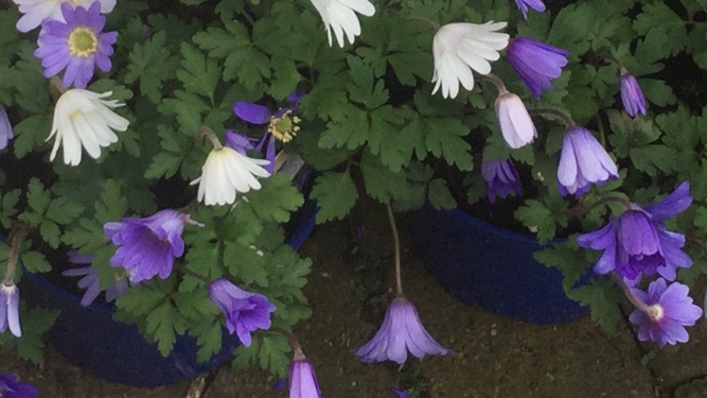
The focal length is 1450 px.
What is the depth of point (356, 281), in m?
0.908
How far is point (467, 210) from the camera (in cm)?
77.4
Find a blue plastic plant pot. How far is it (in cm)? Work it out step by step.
Pixel: (126, 340)
Edges: (56, 348), (311, 231)
Size in the image = √((311 − 56)² + (348 − 231)²) = 281 px
True size ≈ 15.2 cm
Distance = focal length × true size / size in the image = 1450 × 15.2 / 281 = 78.4 cm
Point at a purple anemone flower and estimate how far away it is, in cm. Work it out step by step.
Pixel: (641, 240)
Edges: (593, 267), (691, 203)
Size in the image = √((691 − 593)² + (267 − 203)²) = 117 px
True size ≈ 5.1 cm
Distance = focal length × true size / size in the image = 1450 × 5.1 / 117 = 63.2 cm
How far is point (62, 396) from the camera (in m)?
0.876
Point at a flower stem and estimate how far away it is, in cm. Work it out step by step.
Pixel: (395, 249)
Edges: (387, 202), (401, 296)
Size in the image = √((401 − 387)² + (296 − 202)²) = 95 px
True size ≈ 4.8 cm
Distance = focal length × true size / size in the image = 1450 × 4.8 / 95 = 73.3 cm
